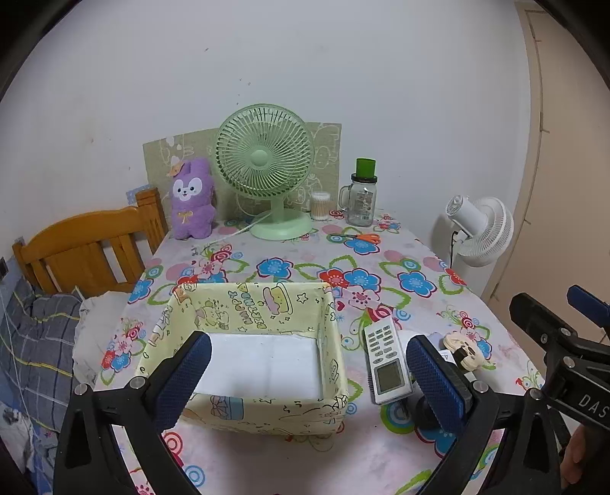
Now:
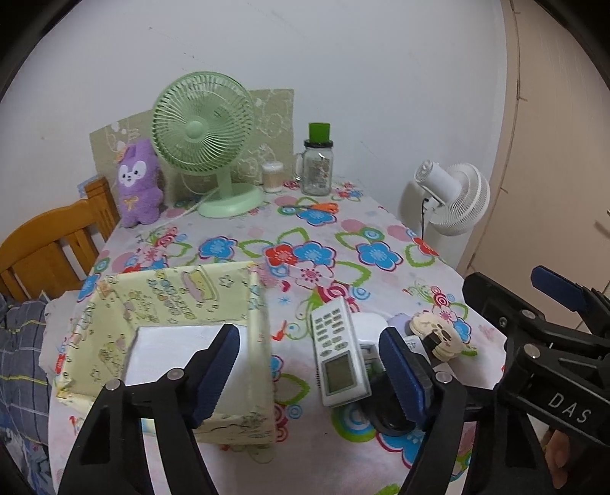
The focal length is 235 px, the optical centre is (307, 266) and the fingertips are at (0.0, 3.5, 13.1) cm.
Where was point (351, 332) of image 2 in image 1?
[399, 344]
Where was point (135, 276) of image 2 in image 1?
[215, 287]
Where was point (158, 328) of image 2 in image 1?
[225, 335]
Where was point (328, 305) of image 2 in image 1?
[378, 323]
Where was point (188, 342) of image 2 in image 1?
[255, 349]
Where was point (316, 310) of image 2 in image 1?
[368, 327]
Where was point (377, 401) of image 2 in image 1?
[417, 401]
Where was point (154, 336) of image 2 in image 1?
[221, 341]
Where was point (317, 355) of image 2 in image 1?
[369, 363]
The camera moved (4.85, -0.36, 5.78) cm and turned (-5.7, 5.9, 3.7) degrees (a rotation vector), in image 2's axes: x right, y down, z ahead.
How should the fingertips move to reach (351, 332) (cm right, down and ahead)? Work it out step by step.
Same point in image 1: (399, 344)
Lens distortion: too large to triangulate
Depth by eye ≈ 23.7 cm
Right of the camera ≈ 4.7 cm
Down from the camera ≈ 6.9 cm
Offset = (right, down, depth) − fingertips = (4.7, 6.9, 23.7) − (0.0, 3.5, 13.1) = (4.7, 3.4, 10.6) cm
If I closed now, would that point be between the fingertips? no
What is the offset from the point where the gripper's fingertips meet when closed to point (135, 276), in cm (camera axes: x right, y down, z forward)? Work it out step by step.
Same point in image 1: (215, 287)
Lens distortion: too large to triangulate
Depth by eye ≈ 20.9 cm
Right of the camera ≈ -19.0 cm
Down from the camera ≈ 1.2 cm
Offset = (right, down, depth) − fingertips = (-19.0, 1.2, 20.9) − (0.0, 3.5, 13.1) = (-19.0, -2.3, 7.8) cm
If I closed now, would that point be between the fingertips? no
